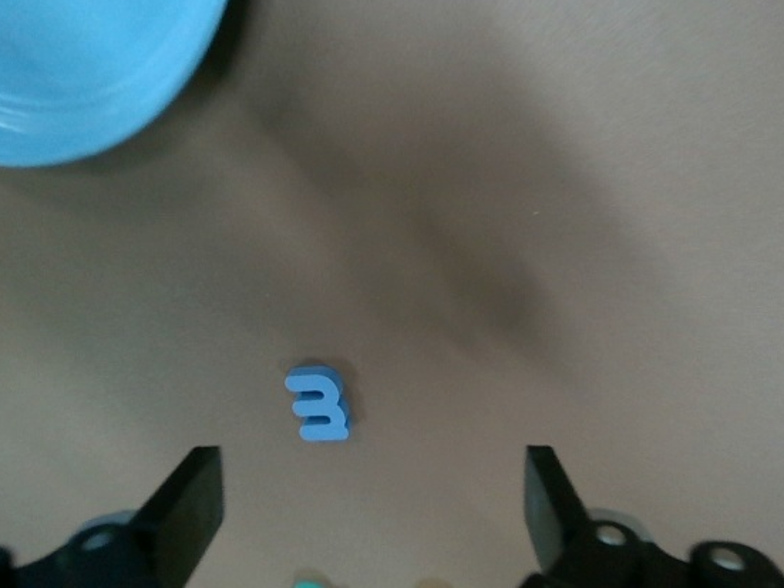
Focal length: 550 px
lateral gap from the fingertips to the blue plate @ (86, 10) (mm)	105 to the left
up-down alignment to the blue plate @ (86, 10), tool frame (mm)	146 up
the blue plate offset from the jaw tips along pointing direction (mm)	44
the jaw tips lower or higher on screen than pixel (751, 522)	higher
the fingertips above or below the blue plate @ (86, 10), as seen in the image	below
